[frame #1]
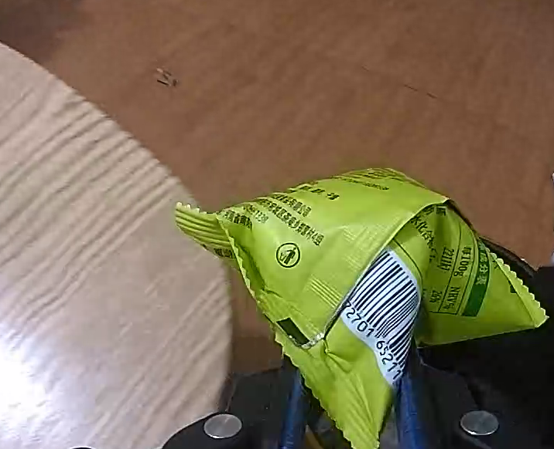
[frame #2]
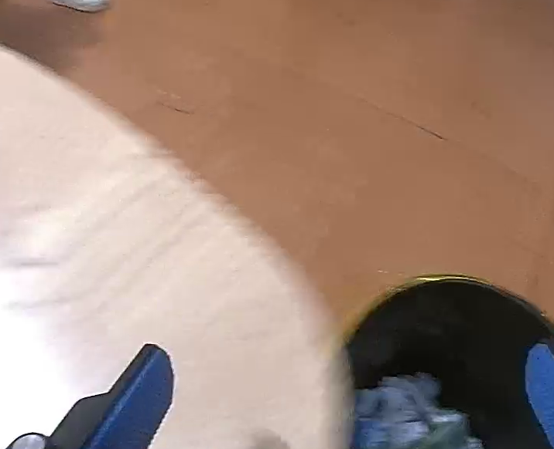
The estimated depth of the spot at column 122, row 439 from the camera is 83 mm.
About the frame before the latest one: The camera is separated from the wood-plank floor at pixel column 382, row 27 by 1052 mm.
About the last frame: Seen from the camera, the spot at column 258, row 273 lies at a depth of 181 mm.
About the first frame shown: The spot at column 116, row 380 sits 136 mm from the camera.
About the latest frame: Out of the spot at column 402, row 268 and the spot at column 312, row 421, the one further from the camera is the spot at column 402, row 268.
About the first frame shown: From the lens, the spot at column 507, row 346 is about 341 mm away.
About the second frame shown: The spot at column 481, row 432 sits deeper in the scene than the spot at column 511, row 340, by 72 mm.
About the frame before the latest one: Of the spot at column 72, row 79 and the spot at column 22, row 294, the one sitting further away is the spot at column 72, row 79.
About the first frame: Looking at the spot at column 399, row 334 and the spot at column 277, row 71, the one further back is the spot at column 277, row 71.
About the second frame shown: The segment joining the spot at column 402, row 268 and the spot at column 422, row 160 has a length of 263 mm.
